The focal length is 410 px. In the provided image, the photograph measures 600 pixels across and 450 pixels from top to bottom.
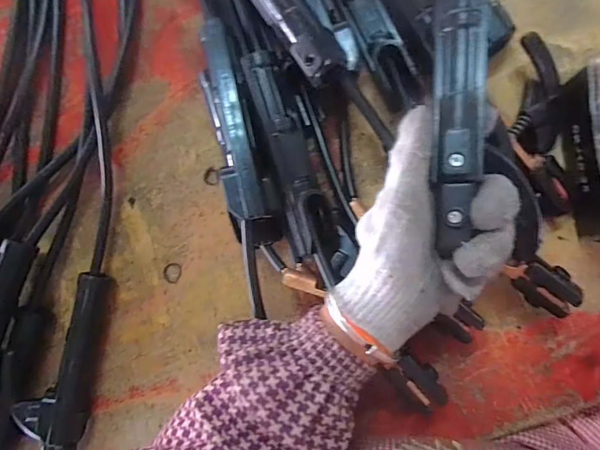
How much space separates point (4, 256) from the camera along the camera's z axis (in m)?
0.366

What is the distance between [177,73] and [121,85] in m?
0.051

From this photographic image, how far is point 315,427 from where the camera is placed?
25.6 cm

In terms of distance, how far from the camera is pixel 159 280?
1.281 feet

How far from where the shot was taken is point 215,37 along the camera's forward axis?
33.0cm

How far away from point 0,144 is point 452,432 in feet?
1.582

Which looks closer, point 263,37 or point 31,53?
point 263,37

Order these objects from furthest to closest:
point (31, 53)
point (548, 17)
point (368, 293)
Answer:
point (31, 53) > point (548, 17) > point (368, 293)

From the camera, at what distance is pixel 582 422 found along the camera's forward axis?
1.209 ft

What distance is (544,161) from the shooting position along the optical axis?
30.2 centimetres

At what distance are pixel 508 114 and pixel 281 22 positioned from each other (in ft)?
0.633

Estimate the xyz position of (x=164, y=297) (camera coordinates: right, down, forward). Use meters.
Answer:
(-0.125, 0.069, 0.389)

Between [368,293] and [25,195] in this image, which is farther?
[25,195]

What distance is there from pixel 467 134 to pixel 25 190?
1.266 ft

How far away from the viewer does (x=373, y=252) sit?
24.0 centimetres

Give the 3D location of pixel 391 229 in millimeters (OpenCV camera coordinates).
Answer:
(52, 3, 234)

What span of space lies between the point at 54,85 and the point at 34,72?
0.063ft

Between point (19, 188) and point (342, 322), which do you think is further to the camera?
point (19, 188)

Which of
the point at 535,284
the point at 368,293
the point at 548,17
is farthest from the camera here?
the point at 548,17

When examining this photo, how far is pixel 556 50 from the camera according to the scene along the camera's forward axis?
329 mm

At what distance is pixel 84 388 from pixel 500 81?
1.486 ft

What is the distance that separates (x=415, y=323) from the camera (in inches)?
9.89

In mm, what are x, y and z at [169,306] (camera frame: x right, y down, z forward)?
(-121, 77, 387)
